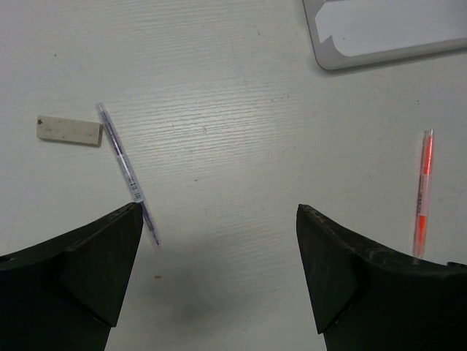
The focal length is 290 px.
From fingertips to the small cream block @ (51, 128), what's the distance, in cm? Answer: Roughly 20cm.
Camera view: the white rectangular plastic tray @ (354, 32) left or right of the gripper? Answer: Right, judging by the image.
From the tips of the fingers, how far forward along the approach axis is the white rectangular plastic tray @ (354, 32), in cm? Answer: Approximately 25cm.
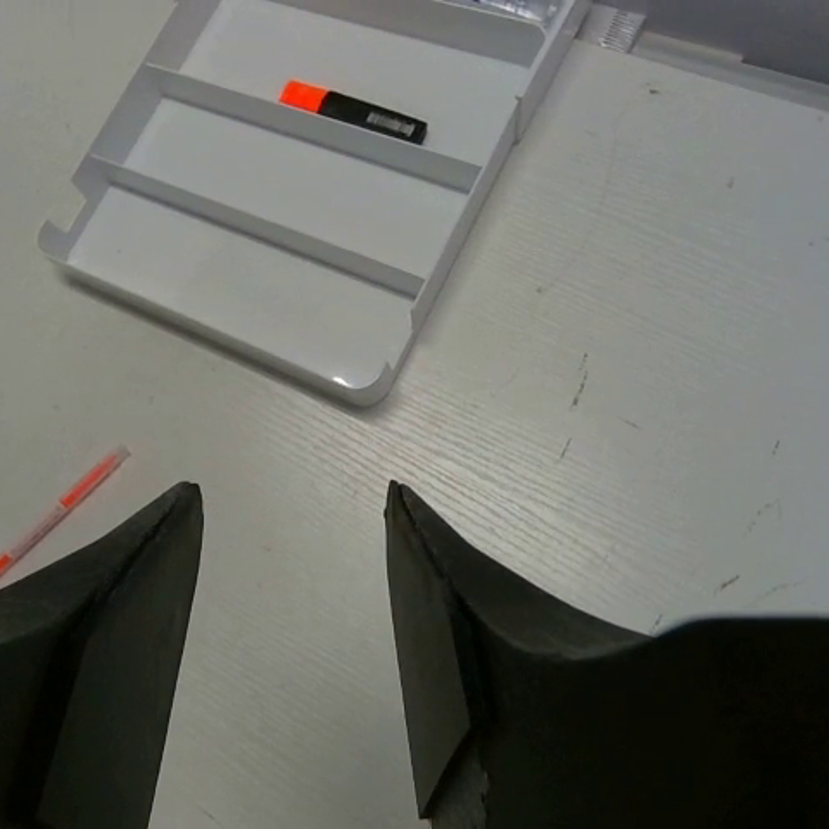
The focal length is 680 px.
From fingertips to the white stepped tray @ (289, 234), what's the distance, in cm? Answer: Roughly 32cm.
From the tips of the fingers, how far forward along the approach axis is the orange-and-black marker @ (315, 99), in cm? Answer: Approximately 38cm.
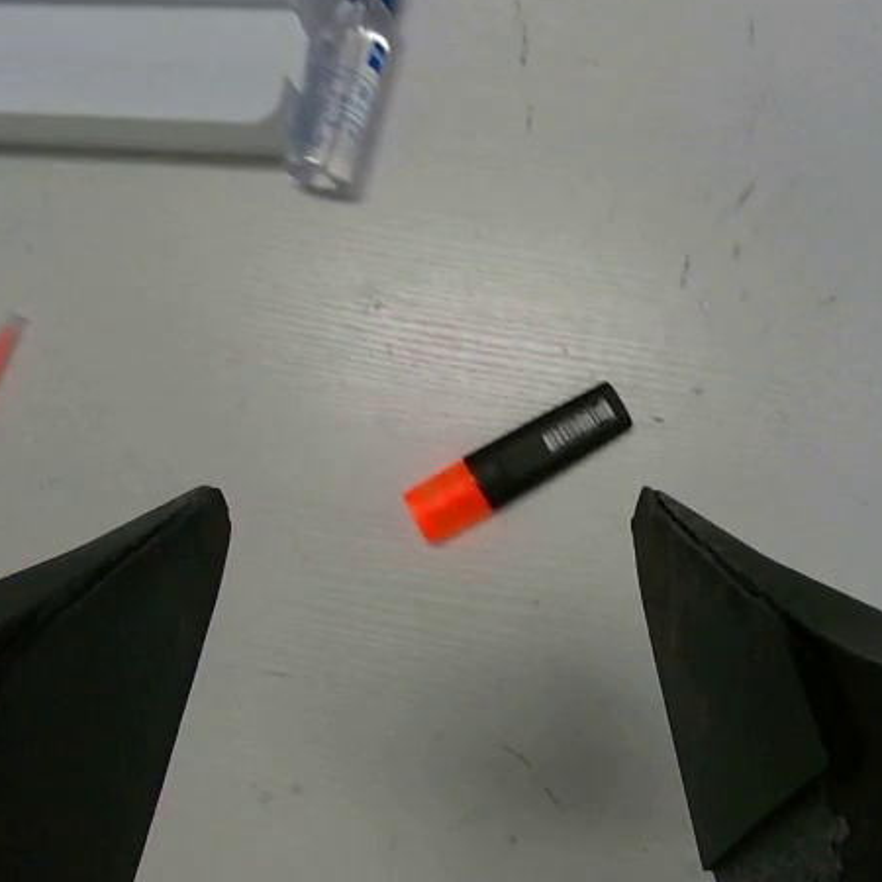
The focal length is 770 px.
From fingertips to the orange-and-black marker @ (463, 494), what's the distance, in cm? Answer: Roughly 19cm.
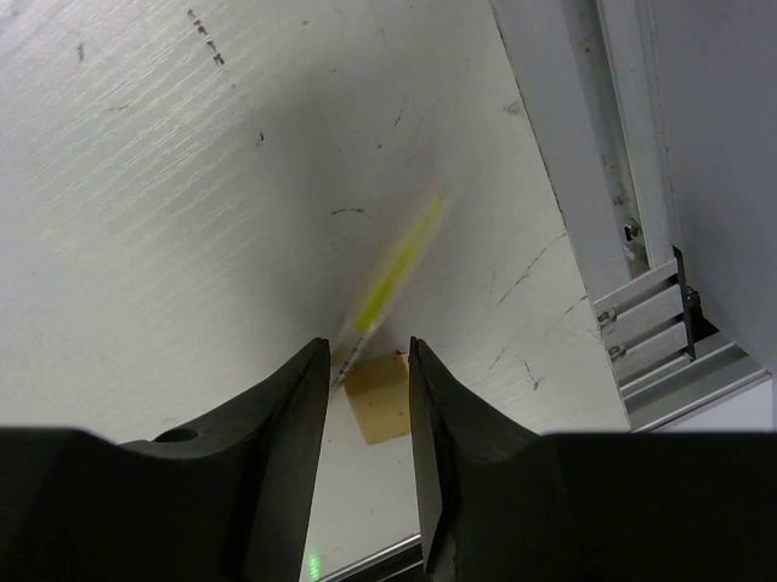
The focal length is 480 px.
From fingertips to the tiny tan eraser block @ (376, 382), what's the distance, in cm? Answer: Roughly 2cm.
